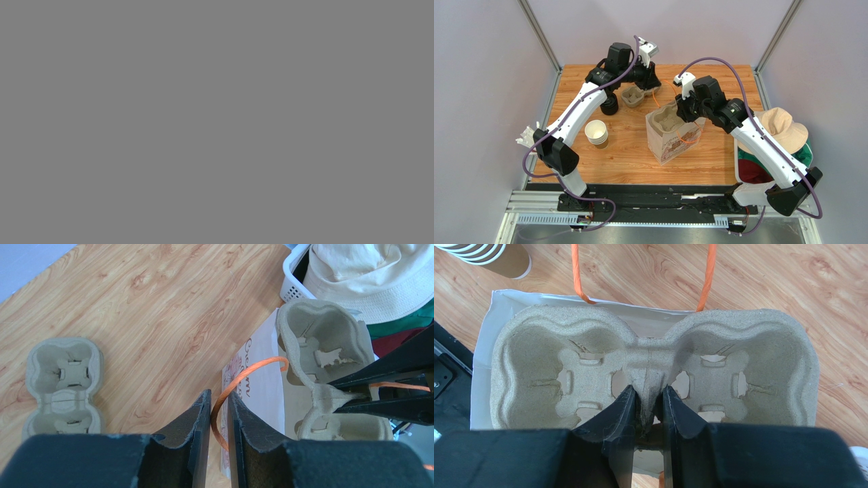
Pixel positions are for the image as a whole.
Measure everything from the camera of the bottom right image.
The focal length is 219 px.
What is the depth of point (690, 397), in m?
0.17
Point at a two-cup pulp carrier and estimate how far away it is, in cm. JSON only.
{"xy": [536, 360], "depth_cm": 16.0}
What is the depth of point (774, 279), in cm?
40.7
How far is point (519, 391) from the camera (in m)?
0.15
